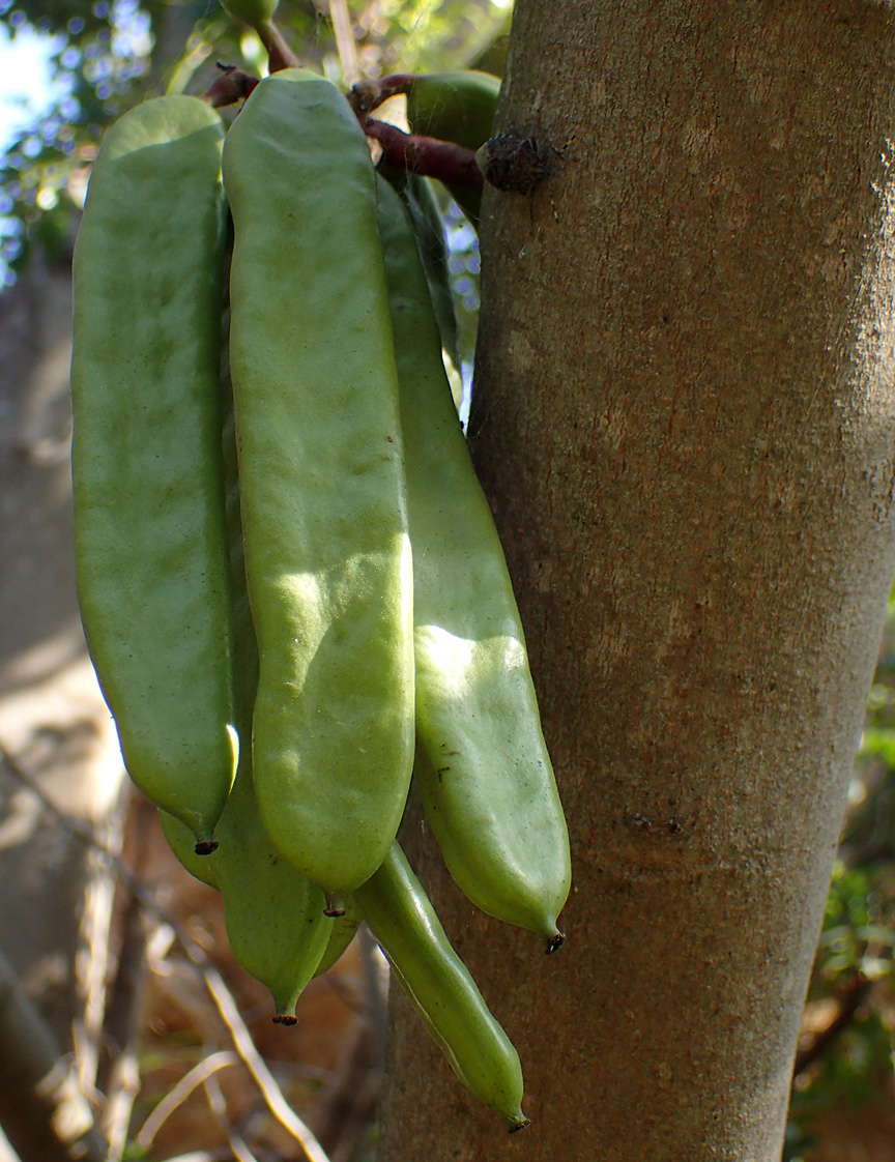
Please estimate how far the reddish brown branch at pixel column 426, row 154 lies from the carob pod at pixel column 322, row 483. Tell me briefly.
Around 0.093 meters, point to point.

Would the carob pod at pixel column 322, row 483 make it through a 0.01 meters-wide passage? Yes or no?
no

What's your best estimate of how long the carob pod at pixel column 322, row 483 is? Tell me briefly.
About 0.128 meters, I think.

What's the depth to the carob pod at pixel column 322, row 483? Answer in a sentence.
I'd estimate 0.225 meters.

Could you estimate how far the reddish brown branch at pixel column 426, row 154 is from the camera? Tell me briefly.
0.286 meters.

